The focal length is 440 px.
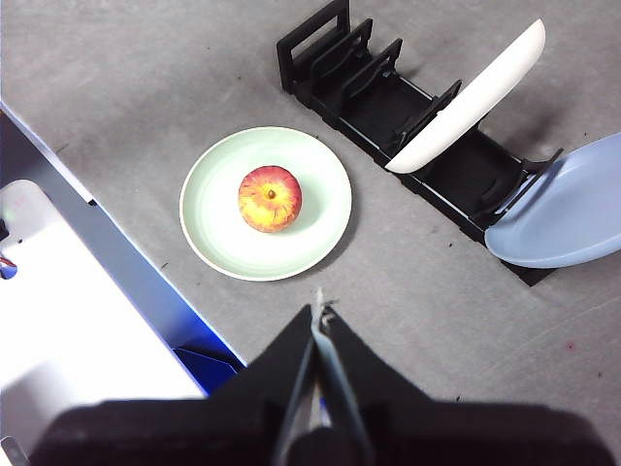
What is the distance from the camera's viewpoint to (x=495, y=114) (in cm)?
57.6

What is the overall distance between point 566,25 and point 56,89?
2.376 feet

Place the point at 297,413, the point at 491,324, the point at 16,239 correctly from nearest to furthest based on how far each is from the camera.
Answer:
the point at 297,413 → the point at 491,324 → the point at 16,239

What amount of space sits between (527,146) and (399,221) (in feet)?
0.647

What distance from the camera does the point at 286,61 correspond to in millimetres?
553

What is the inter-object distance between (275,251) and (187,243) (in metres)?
0.104

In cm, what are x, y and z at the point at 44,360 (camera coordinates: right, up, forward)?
(-28.8, -13.6, 46.1)

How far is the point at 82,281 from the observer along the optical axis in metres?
0.495

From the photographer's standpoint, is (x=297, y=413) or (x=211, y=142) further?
(x=211, y=142)

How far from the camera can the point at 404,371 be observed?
1.491 feet

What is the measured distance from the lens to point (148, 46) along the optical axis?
63.3 centimetres

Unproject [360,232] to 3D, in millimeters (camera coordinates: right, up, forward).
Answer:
(50, -1, 516)

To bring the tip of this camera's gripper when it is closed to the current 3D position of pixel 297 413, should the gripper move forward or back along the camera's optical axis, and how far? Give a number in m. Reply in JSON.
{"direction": "back", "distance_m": 0.041}

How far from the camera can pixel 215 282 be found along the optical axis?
495 mm

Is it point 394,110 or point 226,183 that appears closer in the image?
point 226,183

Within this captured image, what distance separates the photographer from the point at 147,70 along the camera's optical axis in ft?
2.016

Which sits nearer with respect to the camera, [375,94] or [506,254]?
[506,254]

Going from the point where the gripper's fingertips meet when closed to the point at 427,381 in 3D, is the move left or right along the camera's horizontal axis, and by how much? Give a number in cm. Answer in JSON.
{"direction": "right", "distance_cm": 11.2}

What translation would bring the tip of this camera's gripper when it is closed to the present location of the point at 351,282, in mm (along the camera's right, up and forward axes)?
(38, -31, 359)

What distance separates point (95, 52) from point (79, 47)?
0.095ft

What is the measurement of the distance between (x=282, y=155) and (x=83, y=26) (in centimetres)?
38.1

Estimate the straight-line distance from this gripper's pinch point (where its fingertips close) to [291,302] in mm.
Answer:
357

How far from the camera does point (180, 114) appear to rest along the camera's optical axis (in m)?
0.585

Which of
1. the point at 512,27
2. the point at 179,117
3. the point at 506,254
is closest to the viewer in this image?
the point at 506,254

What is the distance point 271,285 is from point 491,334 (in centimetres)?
24.3

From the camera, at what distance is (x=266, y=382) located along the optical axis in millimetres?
84

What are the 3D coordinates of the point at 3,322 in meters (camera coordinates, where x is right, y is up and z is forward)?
(-0.342, -0.099, 0.475)
